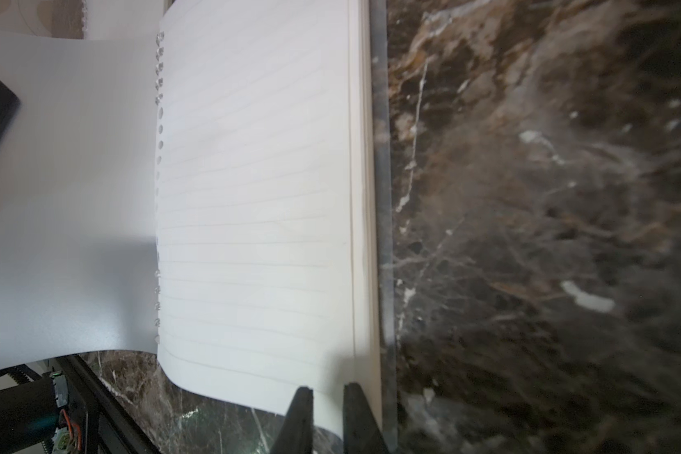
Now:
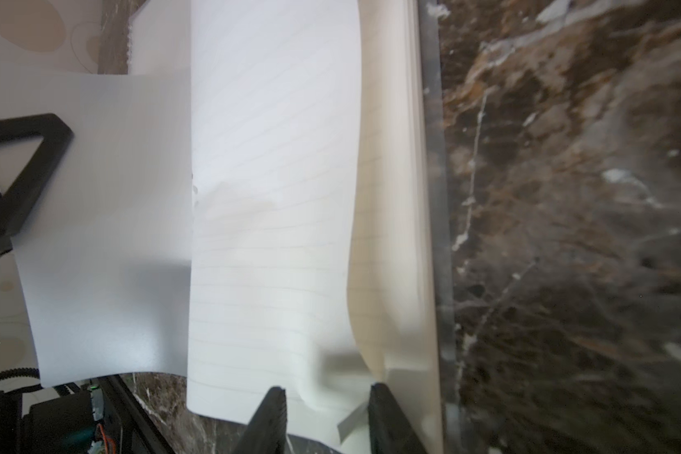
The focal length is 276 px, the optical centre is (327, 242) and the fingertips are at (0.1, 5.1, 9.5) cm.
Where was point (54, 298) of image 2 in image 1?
[3, 275]
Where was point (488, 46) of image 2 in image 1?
[429, 16]
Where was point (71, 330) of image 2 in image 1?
[24, 310]
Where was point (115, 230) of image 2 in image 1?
[70, 205]
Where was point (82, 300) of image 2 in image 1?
[35, 277]
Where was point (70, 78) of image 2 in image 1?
[13, 39]
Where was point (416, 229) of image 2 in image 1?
[364, 193]
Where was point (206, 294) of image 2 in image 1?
[177, 271]
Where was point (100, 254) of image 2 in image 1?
[54, 230]
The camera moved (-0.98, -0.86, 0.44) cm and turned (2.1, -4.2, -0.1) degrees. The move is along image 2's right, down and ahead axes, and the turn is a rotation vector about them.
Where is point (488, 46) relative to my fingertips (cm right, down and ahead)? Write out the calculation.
Match in image 1: (429, 16)
Lens distortion: small
With the camera's turn undone = (429, 16) rotated by (-2.1, 4.2, 0.1) degrees = (450, 26)
Shift in x = 450 − 488 = -38 px
Pixels from centre = 450 − 327 = 123 px
Depth = (focal length × move right − pixels from centre × move ahead) / shift = (276 × (-0.98) − 123 × 0.44) / (-38) = (-270.48 − 54.12) / (-38) = -324.6 / (-38) = 8.5 cm
Right of the camera ≈ 5.0 cm
Down from the camera ≈ -5.7 cm
From the fingertips = (right, down, depth) − fingertips = (5.0, -5.7, 8.5) − (0.1, 5.1, 9.5) = (4.9, -10.8, -1.0) cm
Between the fingers? no
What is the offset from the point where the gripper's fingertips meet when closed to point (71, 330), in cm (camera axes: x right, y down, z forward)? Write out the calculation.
Match in image 1: (24, 310)
Lens distortion: small, but non-square pixels can throw off triangulation
Depth ≈ 18.7 cm
Right of the camera ≈ -17.5 cm
Down from the camera ≈ 5.6 cm
From the fingertips = (right, down, depth) − fingertips = (-17.5, 5.6, 18.7) − (0.1, 5.1, 9.5) = (-17.6, 0.5, 9.2) cm
Between the fingers? no
